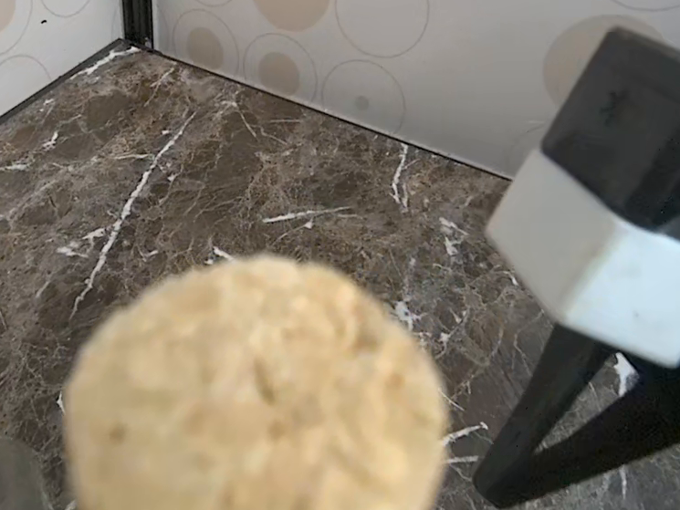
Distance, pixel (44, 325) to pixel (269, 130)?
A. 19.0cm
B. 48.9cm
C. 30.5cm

C.

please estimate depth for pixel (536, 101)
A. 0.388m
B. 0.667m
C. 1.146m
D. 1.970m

B.

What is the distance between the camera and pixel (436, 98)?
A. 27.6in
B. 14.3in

A.

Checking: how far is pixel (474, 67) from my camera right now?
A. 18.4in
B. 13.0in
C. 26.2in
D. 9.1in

C.

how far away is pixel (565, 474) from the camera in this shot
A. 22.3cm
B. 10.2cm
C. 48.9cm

A.

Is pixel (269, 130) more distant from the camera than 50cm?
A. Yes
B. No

A.

